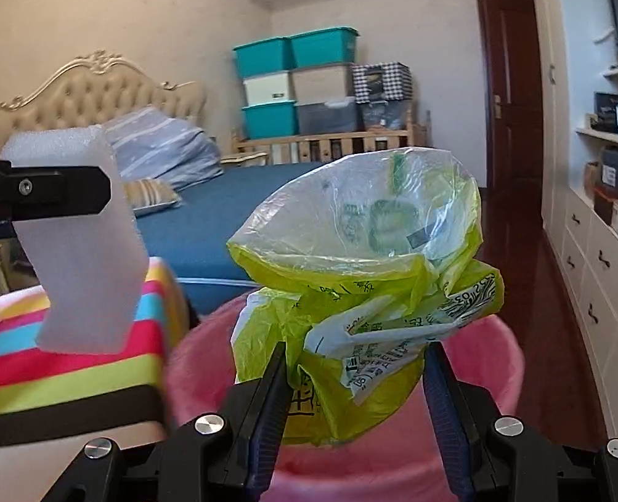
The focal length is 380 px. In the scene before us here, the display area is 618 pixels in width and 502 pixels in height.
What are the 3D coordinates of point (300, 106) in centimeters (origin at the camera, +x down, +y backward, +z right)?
(-132.3, -333.1, -9.7)

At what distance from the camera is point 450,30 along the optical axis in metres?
3.209

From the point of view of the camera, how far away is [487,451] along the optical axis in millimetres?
65

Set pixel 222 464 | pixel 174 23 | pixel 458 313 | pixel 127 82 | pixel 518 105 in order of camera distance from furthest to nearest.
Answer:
pixel 518 105 > pixel 174 23 > pixel 127 82 > pixel 458 313 > pixel 222 464

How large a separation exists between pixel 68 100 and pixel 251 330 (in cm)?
255.7

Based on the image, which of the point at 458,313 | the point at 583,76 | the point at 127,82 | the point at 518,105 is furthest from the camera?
the point at 518,105

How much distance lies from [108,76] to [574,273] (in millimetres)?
3008

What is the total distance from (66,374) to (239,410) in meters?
0.297

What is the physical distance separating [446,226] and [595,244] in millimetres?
1423

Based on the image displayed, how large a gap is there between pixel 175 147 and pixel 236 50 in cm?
188.2

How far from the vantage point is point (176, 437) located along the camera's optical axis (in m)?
0.071

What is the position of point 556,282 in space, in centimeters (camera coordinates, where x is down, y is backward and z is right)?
(16.9, -177.5, 135.4)

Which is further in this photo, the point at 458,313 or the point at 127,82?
the point at 127,82

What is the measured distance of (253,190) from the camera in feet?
5.501

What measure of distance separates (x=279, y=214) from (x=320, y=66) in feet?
11.191

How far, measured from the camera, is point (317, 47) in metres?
3.051

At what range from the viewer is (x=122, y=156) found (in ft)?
6.081

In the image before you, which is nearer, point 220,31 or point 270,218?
point 270,218

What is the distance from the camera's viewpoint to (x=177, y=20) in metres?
2.744

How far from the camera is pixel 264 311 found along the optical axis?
0.119 meters

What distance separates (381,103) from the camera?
3.016 m

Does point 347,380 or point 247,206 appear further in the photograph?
point 247,206

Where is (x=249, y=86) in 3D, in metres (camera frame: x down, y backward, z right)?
(-1.610, -3.477, -0.615)
